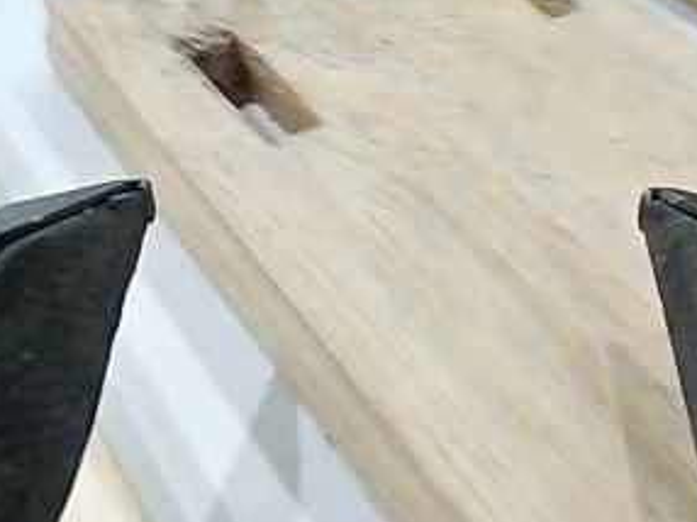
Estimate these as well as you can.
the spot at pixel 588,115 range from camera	6.6 in.
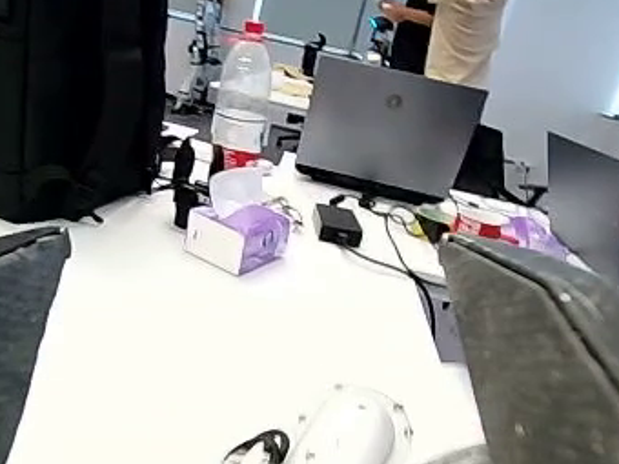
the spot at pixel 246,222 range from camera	26.7 in.
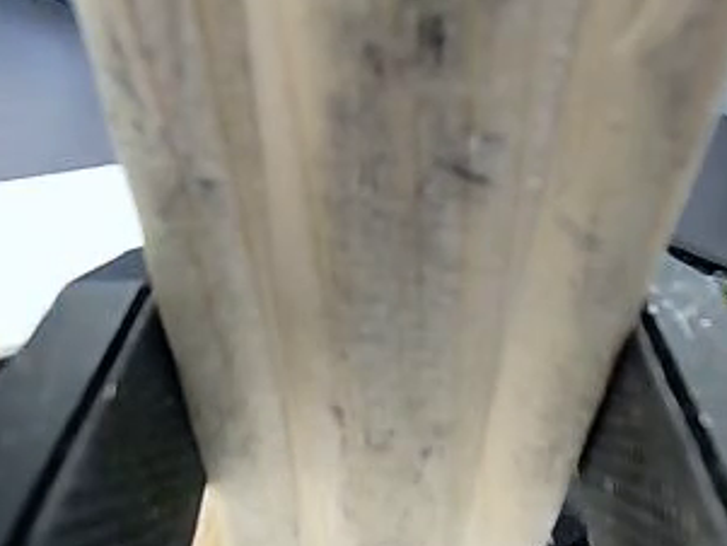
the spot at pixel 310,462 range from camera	3.0 in.
